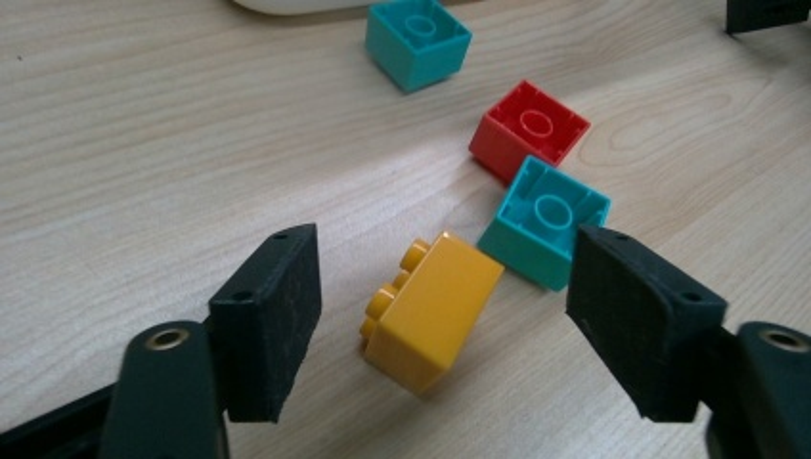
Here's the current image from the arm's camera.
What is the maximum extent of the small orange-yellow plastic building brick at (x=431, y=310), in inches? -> 1.6 in.
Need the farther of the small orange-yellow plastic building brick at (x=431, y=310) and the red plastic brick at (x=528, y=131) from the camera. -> The red plastic brick.
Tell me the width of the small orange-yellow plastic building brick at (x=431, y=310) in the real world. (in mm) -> 22 mm.
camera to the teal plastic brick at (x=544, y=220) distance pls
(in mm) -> 130 mm.
